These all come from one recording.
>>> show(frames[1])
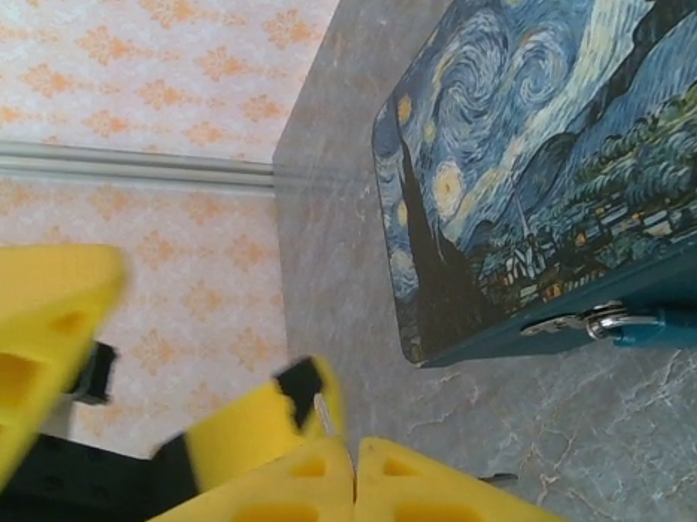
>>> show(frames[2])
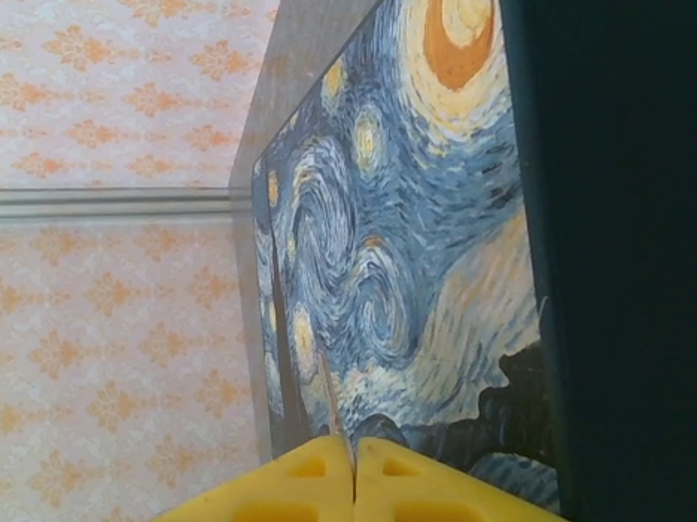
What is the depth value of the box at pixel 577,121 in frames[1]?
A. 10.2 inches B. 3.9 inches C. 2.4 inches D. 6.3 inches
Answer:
D. 6.3 inches
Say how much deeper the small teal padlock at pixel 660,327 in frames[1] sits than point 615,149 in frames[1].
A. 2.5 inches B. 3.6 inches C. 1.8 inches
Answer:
C. 1.8 inches
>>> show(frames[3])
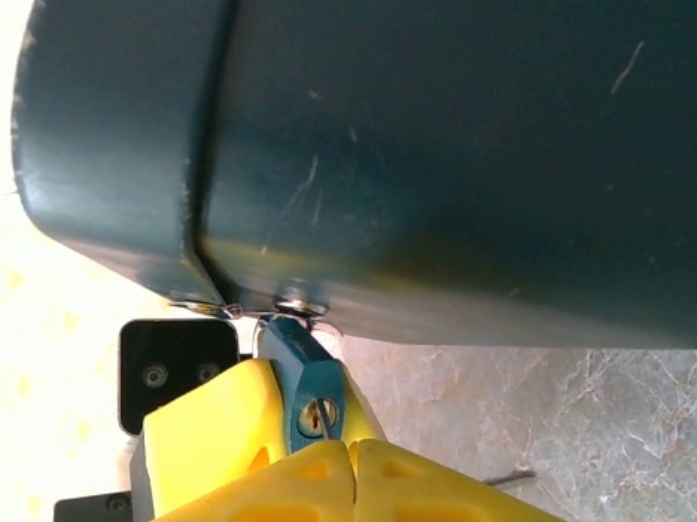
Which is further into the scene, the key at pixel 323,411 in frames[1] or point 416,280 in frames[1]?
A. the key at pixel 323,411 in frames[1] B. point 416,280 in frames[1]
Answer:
B. point 416,280 in frames[1]
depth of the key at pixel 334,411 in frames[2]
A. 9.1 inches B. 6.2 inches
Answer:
B. 6.2 inches
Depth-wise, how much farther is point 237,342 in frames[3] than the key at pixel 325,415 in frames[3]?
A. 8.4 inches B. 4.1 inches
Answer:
B. 4.1 inches
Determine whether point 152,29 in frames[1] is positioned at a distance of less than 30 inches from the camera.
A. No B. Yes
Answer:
B. Yes
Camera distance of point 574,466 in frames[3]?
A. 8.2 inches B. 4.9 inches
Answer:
A. 8.2 inches
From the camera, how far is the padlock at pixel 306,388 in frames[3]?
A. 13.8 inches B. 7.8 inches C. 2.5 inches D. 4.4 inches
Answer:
D. 4.4 inches
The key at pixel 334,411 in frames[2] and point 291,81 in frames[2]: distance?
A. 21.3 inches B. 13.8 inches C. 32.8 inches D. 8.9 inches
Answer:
B. 13.8 inches
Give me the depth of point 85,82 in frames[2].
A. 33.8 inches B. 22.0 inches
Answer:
B. 22.0 inches
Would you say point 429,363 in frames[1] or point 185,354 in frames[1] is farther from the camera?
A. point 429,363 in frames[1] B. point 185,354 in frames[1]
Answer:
B. point 185,354 in frames[1]
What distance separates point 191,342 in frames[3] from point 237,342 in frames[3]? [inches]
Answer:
0.7 inches
